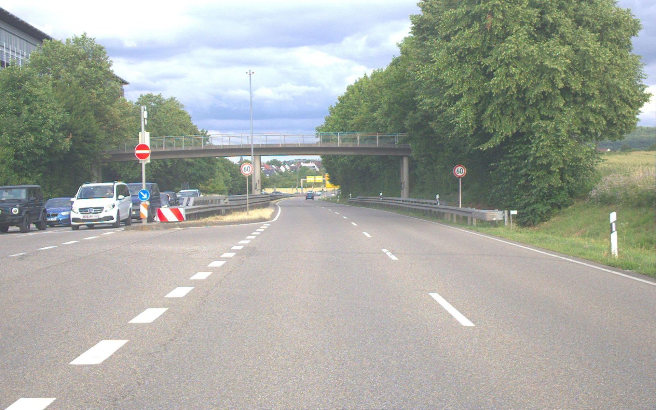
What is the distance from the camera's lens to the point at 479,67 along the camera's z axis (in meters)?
47.2

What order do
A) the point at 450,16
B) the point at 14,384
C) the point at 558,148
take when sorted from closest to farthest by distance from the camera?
the point at 14,384
the point at 558,148
the point at 450,16

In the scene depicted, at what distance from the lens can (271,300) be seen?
15.6m

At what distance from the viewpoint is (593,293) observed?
56.0 feet

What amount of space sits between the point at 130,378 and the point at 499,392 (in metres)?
2.92

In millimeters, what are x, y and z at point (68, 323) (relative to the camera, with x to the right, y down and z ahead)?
(-2891, 1366, 13135)

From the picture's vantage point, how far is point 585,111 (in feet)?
153

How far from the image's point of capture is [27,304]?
15153mm

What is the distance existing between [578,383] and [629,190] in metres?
32.6

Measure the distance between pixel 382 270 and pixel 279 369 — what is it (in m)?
11.7

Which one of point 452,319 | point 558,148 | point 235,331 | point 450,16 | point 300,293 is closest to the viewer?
point 235,331

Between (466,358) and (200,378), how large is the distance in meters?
2.51

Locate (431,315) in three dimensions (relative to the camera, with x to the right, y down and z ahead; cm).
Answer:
(127, 138, 1411)

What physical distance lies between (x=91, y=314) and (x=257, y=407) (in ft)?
21.0

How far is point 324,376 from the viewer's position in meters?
9.38

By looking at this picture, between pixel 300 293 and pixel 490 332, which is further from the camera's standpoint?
pixel 300 293

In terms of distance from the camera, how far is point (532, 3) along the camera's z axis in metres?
47.3

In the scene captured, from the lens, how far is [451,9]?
5222 centimetres

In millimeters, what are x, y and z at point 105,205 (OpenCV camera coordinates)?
(-8900, 195, 47160)

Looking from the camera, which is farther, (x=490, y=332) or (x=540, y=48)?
(x=540, y=48)

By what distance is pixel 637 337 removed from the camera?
1213 cm

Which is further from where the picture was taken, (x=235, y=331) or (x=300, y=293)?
(x=300, y=293)

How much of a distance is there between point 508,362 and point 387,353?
113cm
